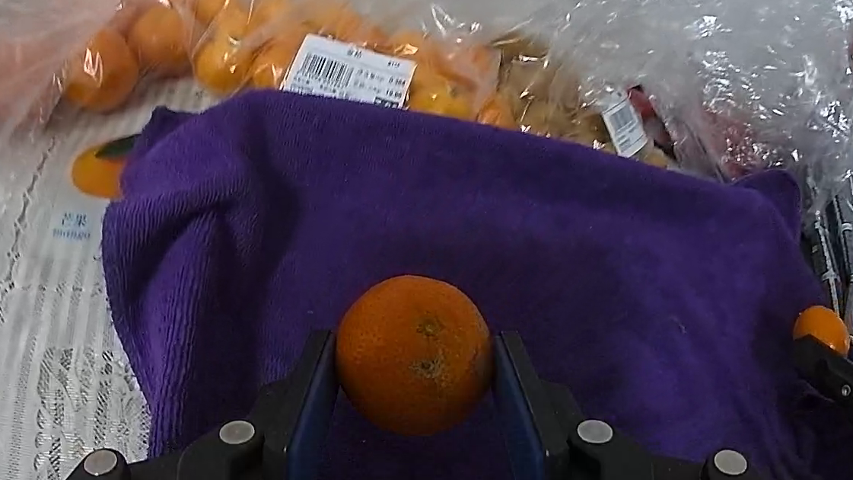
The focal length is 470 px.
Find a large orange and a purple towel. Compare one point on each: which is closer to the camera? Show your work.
Large orange: pixel (415, 353), depth ≈ 10.3 cm
Purple towel: pixel (656, 292), depth ≈ 20.7 cm
Depths: 10.3 < 20.7
Answer: large orange
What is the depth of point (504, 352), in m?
0.106
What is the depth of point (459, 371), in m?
0.103
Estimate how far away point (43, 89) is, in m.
0.141
